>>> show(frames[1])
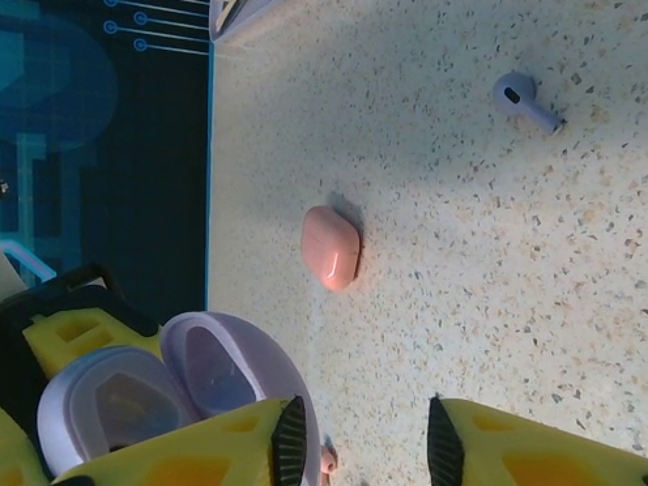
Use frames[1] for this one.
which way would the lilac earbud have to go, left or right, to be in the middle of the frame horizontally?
left
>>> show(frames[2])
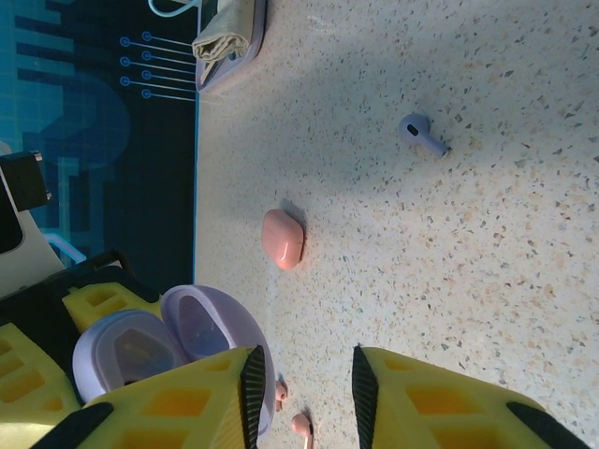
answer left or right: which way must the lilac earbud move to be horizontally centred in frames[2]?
left
